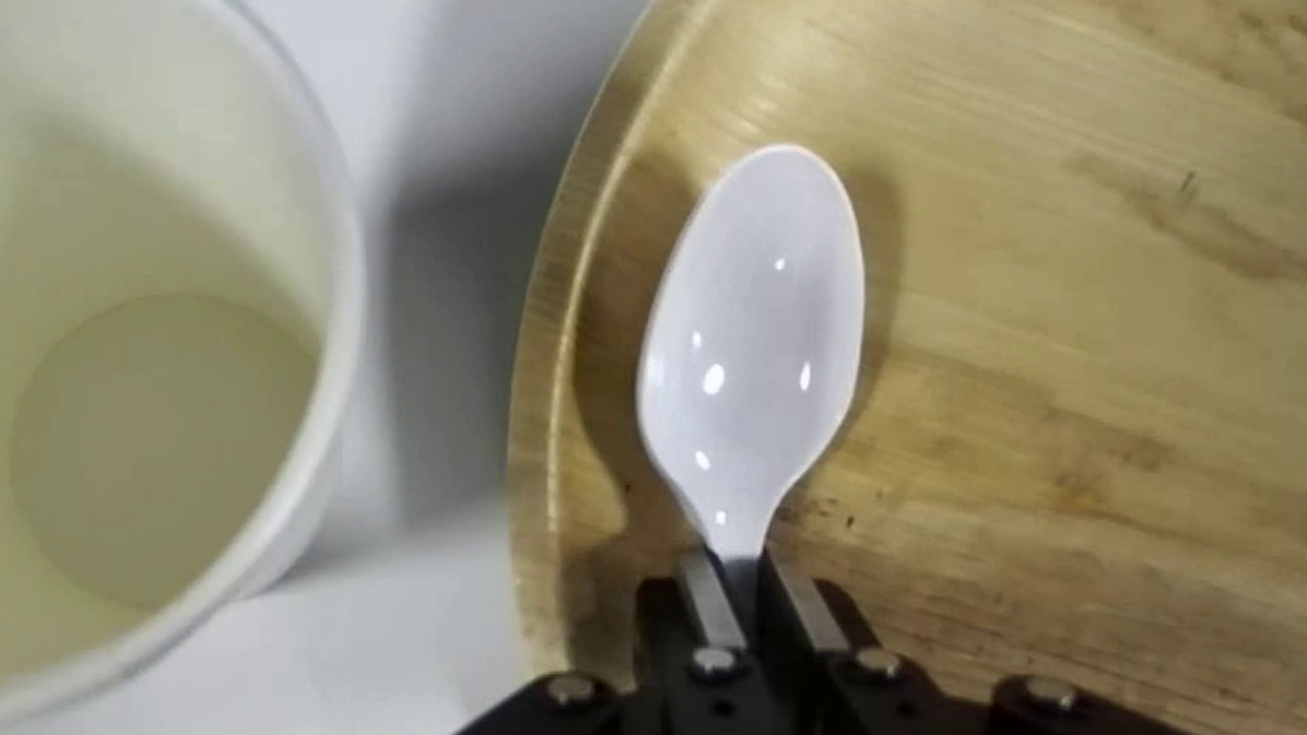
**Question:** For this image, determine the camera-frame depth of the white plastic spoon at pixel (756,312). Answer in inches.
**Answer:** about 6.3 inches

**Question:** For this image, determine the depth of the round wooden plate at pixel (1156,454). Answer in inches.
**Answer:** about 6.7 inches

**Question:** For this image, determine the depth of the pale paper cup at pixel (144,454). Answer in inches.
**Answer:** about 6.6 inches

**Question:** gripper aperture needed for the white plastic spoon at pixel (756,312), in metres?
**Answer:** about 0.036 metres

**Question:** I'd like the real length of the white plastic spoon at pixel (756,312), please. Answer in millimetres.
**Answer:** about 60 millimetres

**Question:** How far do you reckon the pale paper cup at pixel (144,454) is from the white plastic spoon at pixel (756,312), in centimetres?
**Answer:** about 10.3 centimetres

